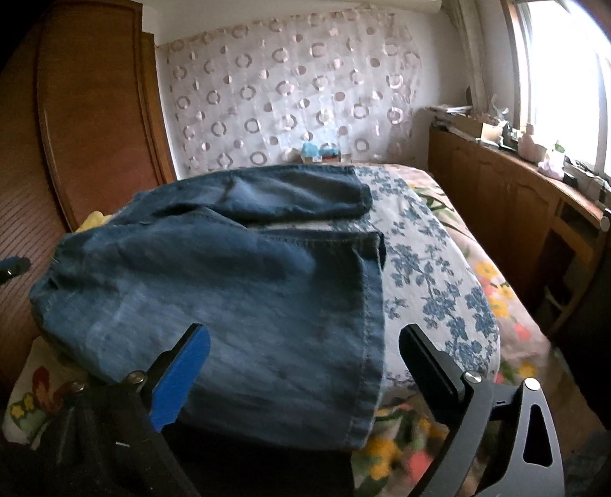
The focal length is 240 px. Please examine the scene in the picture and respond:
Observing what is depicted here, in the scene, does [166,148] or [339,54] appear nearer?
[339,54]

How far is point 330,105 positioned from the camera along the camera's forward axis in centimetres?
191.8

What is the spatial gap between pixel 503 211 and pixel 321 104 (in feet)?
5.369

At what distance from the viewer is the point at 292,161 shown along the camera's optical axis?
2184 millimetres

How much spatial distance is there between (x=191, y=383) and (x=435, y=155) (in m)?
2.252

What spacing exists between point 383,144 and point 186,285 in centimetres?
222.6

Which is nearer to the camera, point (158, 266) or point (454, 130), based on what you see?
point (158, 266)

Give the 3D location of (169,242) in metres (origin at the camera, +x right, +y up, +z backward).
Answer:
(-0.074, 0.004, -0.122)

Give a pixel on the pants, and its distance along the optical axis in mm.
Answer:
[236,291], 105 mm

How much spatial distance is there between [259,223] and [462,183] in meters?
1.798

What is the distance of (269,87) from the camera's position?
1.851m

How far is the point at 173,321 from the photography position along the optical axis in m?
0.092

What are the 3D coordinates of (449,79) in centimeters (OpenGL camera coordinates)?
(127.3, 153.4, -159.4)

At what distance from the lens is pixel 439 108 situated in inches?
64.04

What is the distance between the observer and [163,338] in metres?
0.085

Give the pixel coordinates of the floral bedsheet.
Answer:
(435, 276)

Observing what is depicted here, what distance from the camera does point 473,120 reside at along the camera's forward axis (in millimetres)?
1295

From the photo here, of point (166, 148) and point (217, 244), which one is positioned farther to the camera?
point (166, 148)

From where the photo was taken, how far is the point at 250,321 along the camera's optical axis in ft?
0.302
